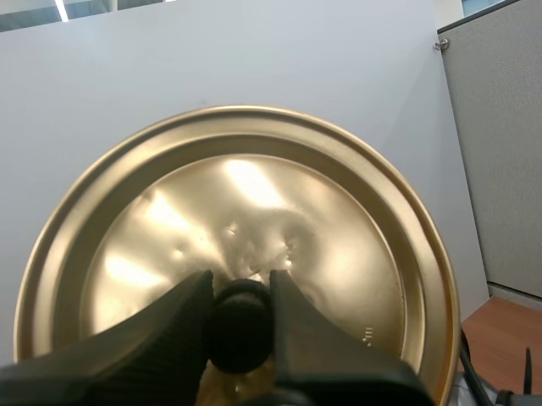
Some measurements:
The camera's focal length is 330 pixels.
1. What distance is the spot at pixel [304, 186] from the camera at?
141 millimetres.
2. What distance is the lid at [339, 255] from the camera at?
139 millimetres.
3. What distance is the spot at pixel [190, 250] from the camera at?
136 millimetres.
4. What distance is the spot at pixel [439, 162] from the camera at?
687 millimetres.
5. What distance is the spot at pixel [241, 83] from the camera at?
483 millimetres.
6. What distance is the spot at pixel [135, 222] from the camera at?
137 millimetres.
